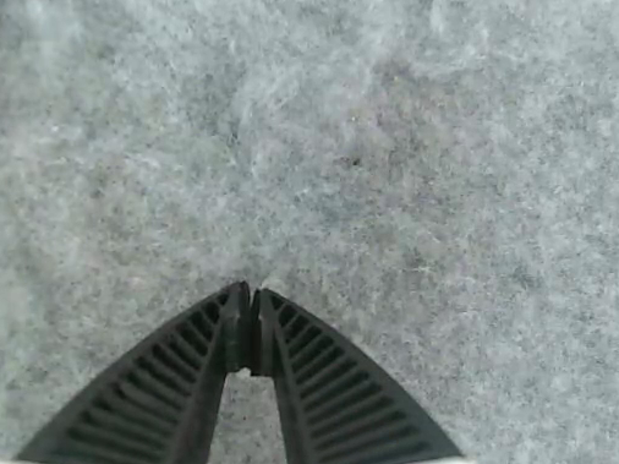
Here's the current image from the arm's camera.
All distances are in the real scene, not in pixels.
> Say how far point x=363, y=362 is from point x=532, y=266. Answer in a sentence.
Point x=532, y=266 lies at a distance from point x=363, y=362 of about 8.9 centimetres.
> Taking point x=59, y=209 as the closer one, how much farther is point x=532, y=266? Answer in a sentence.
The range offset of point x=532, y=266 beyond point x=59, y=209 is 3.8 centimetres.
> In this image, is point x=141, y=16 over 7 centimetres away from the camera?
Yes.
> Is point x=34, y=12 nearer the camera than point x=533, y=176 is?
Yes.
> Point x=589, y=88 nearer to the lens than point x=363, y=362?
No.
